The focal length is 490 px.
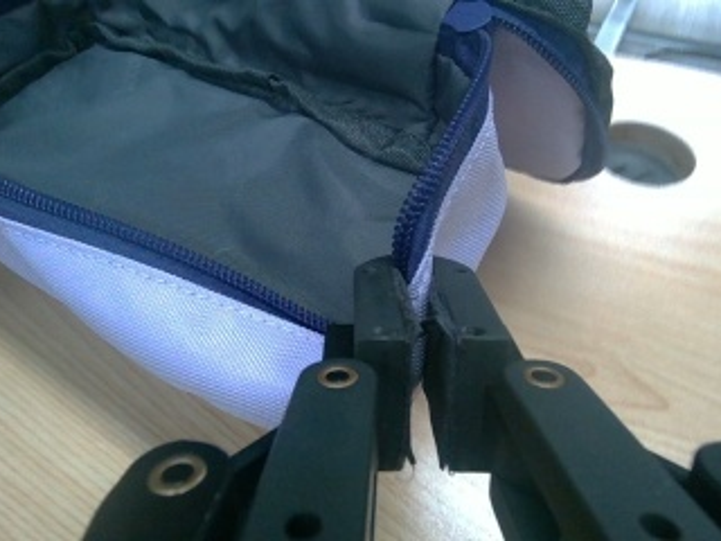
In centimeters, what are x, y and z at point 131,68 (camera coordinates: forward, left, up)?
(21.3, 10.0, 8.8)

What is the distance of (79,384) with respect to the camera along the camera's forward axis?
0.620 ft

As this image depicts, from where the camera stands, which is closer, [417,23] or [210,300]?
[210,300]

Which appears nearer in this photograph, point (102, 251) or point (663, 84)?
point (102, 251)

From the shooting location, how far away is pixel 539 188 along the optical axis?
23.5cm

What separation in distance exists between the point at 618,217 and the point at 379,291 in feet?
0.579

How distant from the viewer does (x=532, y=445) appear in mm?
60

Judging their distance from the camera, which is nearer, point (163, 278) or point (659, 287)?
point (163, 278)

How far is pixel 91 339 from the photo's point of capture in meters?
0.200

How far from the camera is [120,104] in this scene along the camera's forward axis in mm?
203

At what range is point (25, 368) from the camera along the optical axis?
19.4cm

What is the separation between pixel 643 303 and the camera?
19.4cm

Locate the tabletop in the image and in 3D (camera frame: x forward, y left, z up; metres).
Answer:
(650, 154), at (0.252, -0.152, 0.061)

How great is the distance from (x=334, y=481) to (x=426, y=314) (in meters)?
0.042

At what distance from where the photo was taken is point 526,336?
18.9 centimetres

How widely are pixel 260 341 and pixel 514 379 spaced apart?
0.052 meters

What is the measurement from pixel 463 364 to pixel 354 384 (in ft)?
0.057

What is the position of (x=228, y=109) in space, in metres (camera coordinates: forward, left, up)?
(0.206, 0.055, 0.068)
